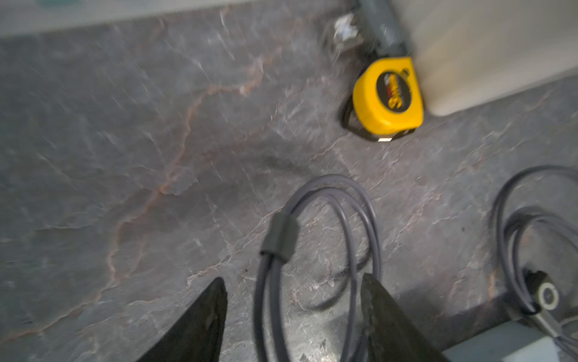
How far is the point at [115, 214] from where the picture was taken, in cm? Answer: 14.5 cm
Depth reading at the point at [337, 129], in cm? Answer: 18.1 cm
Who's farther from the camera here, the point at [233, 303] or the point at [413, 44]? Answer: The point at [413, 44]
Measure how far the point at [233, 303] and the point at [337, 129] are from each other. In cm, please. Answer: 15.7 cm
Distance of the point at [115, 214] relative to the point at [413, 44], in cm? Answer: 27.6 cm
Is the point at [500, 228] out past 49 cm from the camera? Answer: No
